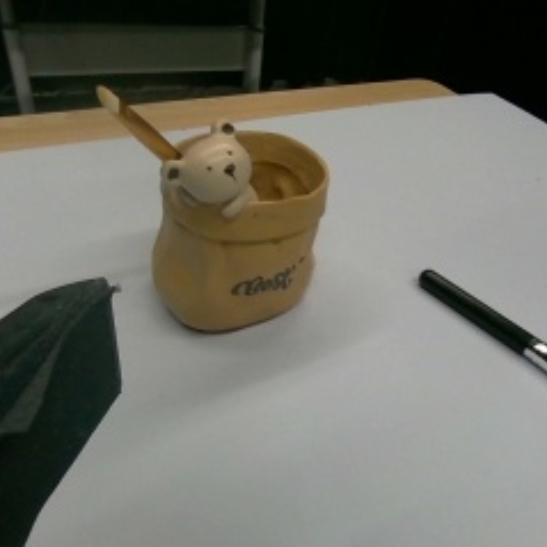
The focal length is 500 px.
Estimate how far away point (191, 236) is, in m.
0.217
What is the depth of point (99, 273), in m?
0.272
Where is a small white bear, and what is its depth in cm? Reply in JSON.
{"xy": [209, 172], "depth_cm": 18.6}
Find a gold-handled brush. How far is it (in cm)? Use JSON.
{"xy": [154, 140], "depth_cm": 18.4}
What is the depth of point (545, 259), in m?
0.352
